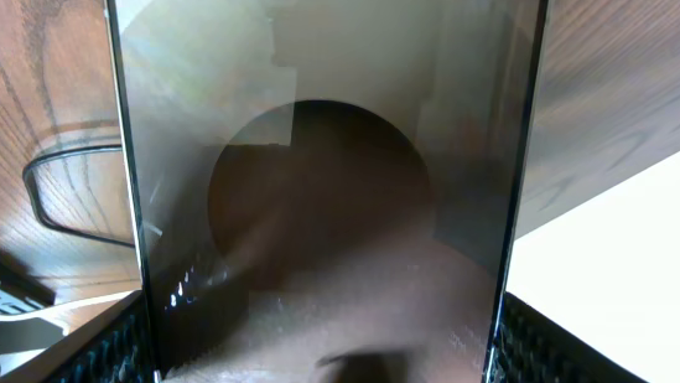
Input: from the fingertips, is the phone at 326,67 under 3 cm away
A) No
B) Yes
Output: A
